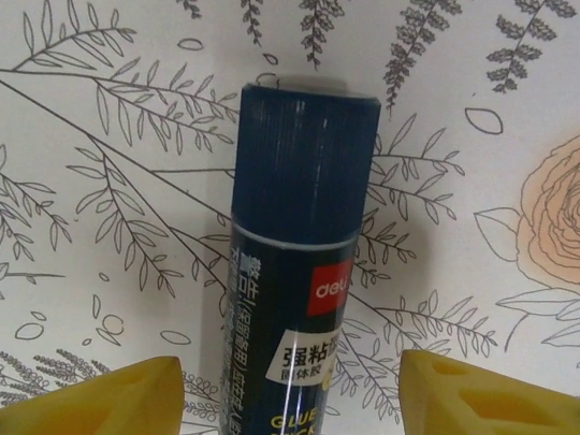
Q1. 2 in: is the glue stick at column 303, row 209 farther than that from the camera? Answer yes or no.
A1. Yes.

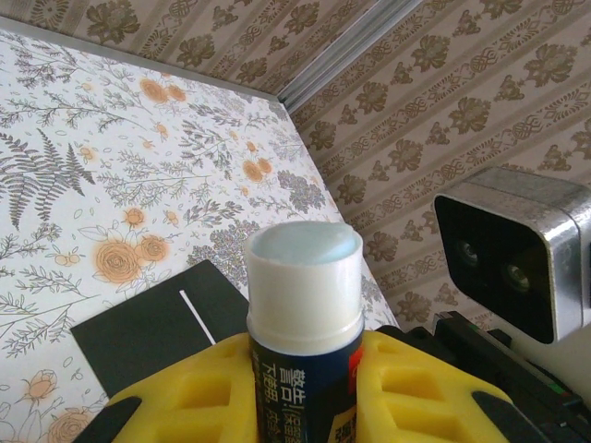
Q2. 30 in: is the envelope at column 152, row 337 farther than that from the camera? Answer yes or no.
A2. No.

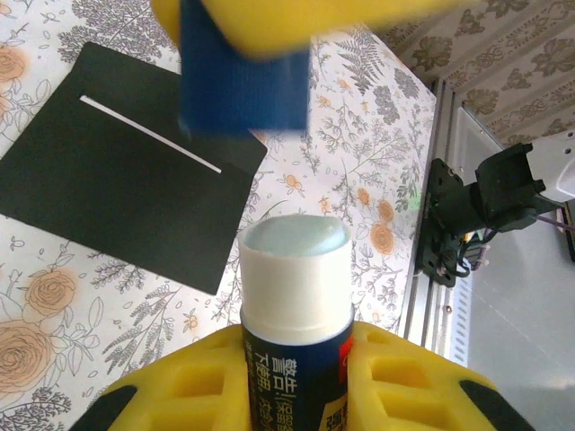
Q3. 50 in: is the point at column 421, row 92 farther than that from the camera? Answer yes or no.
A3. No.

